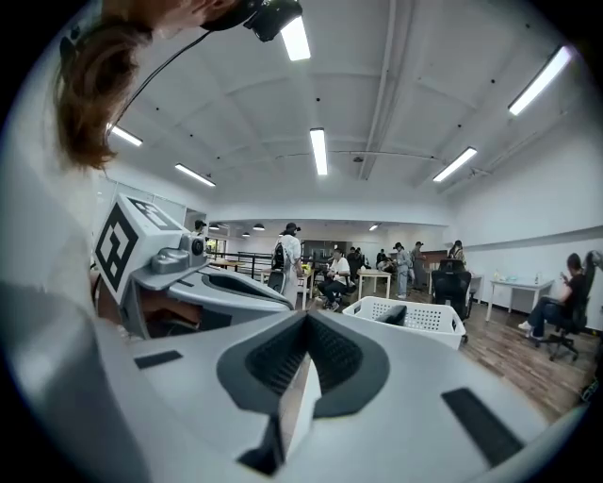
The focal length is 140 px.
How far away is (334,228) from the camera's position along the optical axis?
5.215 metres

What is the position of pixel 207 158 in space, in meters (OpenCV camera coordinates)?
(-2.915, -2.388, 3.340)

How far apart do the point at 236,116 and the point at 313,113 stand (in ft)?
5.088

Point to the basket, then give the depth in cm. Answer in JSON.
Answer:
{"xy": [408, 319], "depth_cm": 45.7}

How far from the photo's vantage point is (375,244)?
4.998m

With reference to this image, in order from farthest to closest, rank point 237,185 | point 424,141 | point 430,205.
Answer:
point 237,185, point 430,205, point 424,141

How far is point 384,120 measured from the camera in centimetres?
190.0

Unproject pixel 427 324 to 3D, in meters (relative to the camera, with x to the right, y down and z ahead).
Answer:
(0.465, 0.324, 0.403)

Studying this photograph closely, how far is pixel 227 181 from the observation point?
4.458m

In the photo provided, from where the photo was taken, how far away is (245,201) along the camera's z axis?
4.288m

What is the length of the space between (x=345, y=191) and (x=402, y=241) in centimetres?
313.4

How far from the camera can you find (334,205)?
385.5 centimetres

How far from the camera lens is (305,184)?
4.016 meters

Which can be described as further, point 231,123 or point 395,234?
point 395,234

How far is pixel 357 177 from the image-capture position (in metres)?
3.807

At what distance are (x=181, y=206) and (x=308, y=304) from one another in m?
4.573

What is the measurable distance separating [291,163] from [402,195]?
3349 millimetres

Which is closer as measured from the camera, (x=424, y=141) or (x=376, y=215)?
(x=424, y=141)
